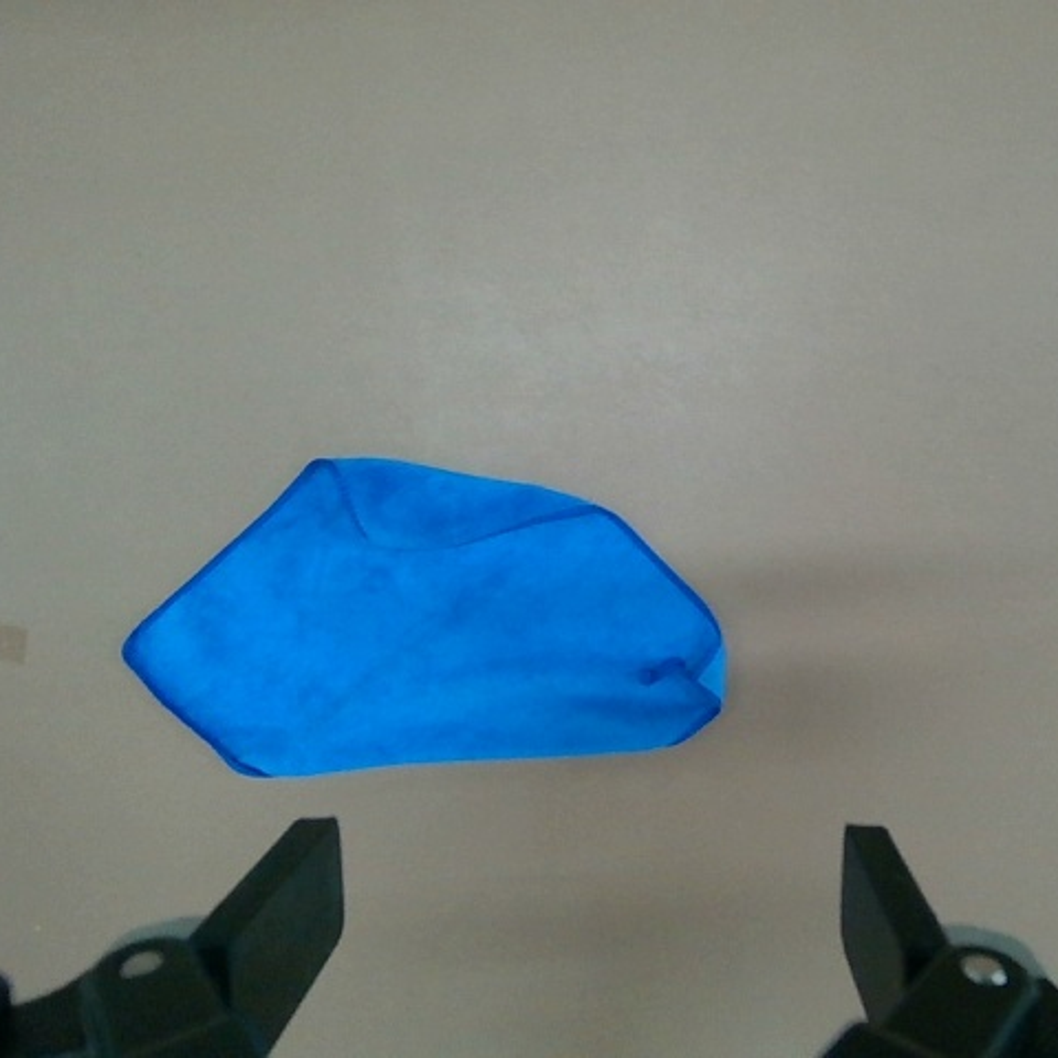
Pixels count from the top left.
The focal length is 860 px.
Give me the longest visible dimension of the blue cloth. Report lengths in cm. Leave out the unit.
35.6
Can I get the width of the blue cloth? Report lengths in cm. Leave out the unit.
19.3
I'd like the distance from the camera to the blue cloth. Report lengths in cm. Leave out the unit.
54.4
